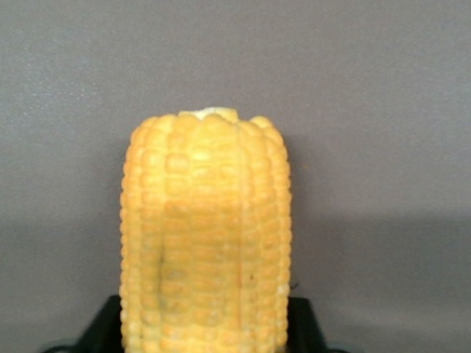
The gap from the gripper tips to the corn seen at (x=205, y=230) is around 0.073 m.
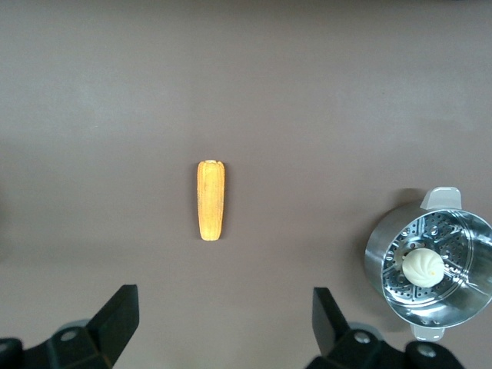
The gap from the gripper tips to the corn is around 0.395 m.
